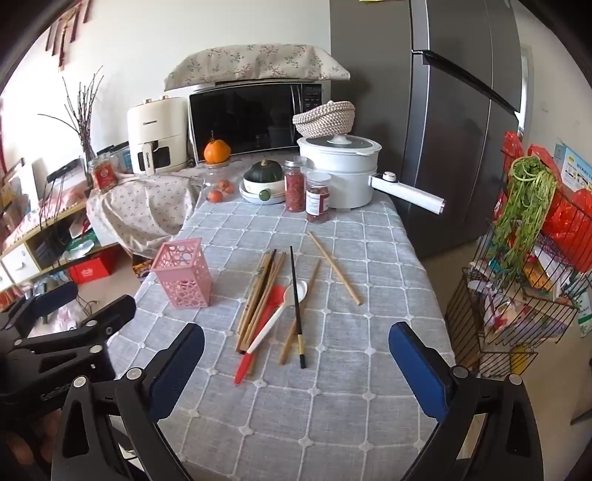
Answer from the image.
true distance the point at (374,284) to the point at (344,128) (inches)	15.9
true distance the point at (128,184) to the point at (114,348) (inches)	25.0
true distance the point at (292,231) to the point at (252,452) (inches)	18.1
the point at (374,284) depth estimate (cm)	40.6
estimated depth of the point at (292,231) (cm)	54.4
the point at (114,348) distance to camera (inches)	11.1
